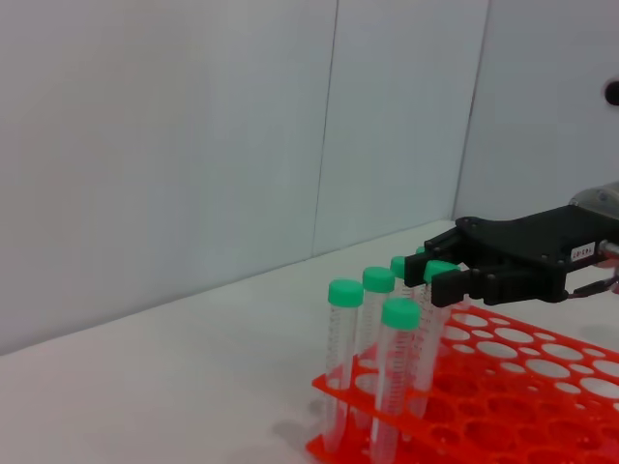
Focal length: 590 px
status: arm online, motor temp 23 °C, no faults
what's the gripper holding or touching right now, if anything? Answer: a green-capped clear tube
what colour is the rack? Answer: bright red
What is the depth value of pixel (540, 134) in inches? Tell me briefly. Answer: Around 35 inches.
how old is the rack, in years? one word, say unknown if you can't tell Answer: unknown
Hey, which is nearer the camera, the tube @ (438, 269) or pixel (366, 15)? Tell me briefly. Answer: The nearer one is the tube @ (438, 269).
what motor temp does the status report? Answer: 23 °C
